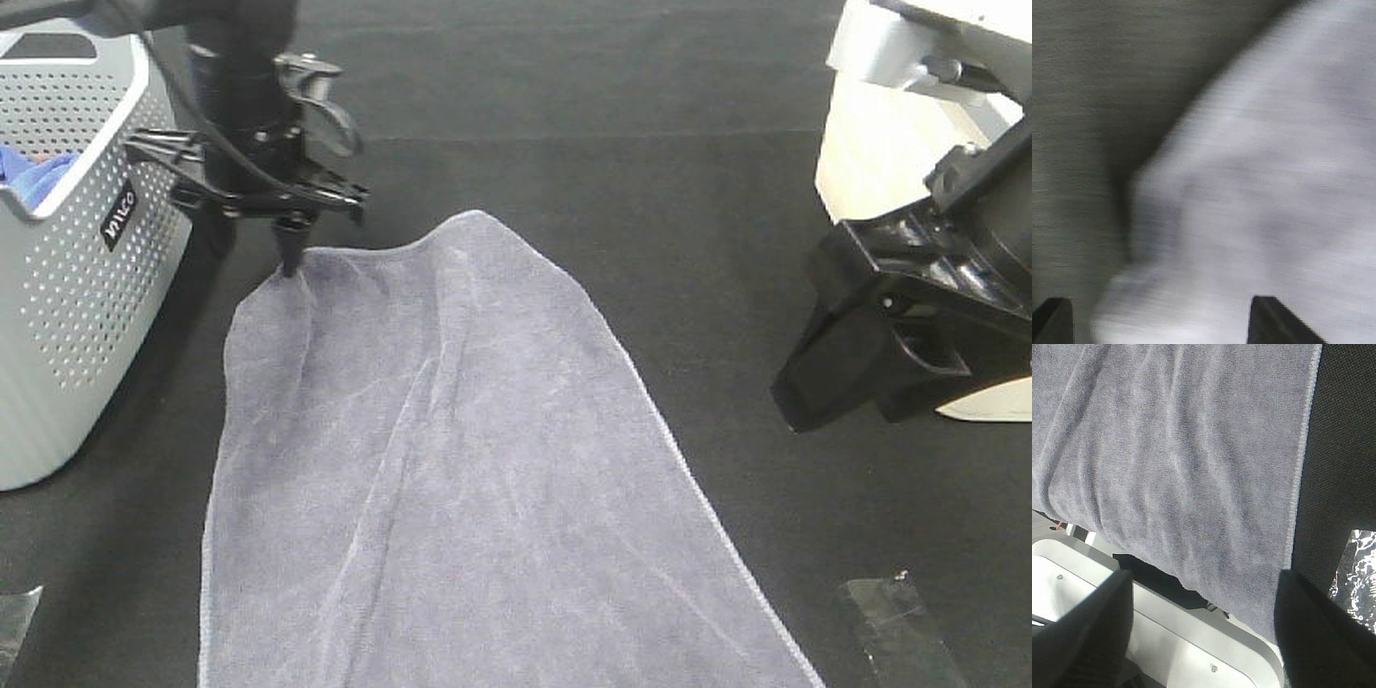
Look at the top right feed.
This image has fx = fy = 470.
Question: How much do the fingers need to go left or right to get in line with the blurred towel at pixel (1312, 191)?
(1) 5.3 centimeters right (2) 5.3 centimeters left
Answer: (1) 5.3 centimeters right

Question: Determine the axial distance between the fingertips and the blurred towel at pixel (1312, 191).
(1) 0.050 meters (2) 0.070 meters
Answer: (1) 0.050 meters

